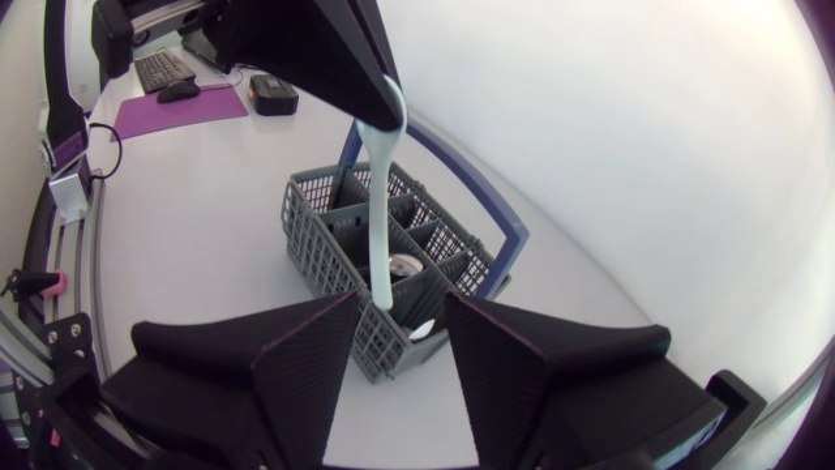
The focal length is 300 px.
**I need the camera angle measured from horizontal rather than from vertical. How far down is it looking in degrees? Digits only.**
39

